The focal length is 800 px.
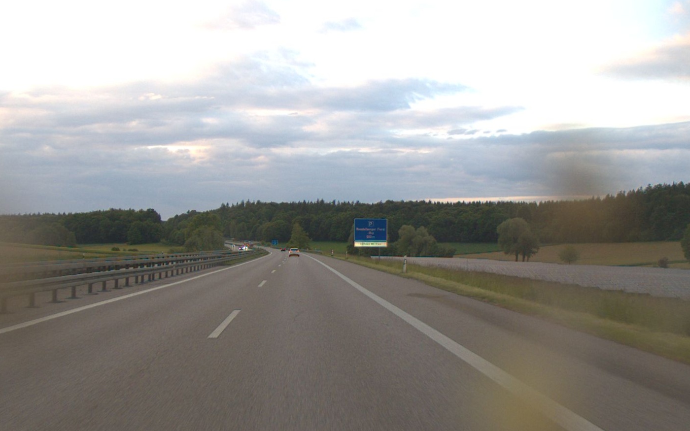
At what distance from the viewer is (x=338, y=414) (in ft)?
23.8

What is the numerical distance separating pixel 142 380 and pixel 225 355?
2.19m

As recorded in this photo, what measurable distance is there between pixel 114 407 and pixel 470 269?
28629 mm

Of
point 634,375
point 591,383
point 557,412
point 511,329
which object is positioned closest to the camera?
point 557,412

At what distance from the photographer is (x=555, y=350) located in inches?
472

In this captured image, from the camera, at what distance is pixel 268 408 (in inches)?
293

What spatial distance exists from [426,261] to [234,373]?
1545 inches

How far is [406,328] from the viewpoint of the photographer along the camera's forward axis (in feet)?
49.5

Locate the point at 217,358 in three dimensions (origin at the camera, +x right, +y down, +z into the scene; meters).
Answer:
(-1.73, 1.86, 10.68)

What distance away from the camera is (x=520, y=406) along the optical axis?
775cm

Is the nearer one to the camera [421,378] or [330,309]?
[421,378]

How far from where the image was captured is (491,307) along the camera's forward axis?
65.4 feet

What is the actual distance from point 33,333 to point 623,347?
391 inches

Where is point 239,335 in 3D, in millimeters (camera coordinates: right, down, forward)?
(-1820, 1975, 13666)

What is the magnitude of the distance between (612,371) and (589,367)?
395 mm

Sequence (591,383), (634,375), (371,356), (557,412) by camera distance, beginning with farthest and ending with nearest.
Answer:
(371,356), (634,375), (591,383), (557,412)

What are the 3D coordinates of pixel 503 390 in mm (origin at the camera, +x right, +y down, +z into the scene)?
(1719, 1815, 8629)

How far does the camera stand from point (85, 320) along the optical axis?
16419mm

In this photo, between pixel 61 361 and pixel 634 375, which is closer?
pixel 634 375

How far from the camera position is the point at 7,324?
624 inches

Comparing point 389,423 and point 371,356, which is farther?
point 371,356

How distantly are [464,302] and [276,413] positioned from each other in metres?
15.3

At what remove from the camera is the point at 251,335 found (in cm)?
1367
